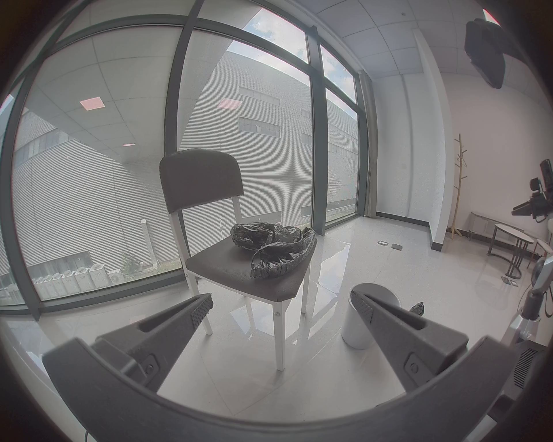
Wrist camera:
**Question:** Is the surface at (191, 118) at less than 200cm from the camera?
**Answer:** Yes

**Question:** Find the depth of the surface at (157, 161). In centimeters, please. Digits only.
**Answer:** 72.6

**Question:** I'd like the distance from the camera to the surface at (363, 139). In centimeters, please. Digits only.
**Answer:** 233.1

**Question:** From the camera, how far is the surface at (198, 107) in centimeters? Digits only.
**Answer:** 82.1

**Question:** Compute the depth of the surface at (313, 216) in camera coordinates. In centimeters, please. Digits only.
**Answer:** 182.4

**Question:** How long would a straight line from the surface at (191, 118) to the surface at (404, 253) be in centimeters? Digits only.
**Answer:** 221.6

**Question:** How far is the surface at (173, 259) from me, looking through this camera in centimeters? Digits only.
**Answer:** 93.2

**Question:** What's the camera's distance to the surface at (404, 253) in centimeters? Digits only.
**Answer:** 122.7

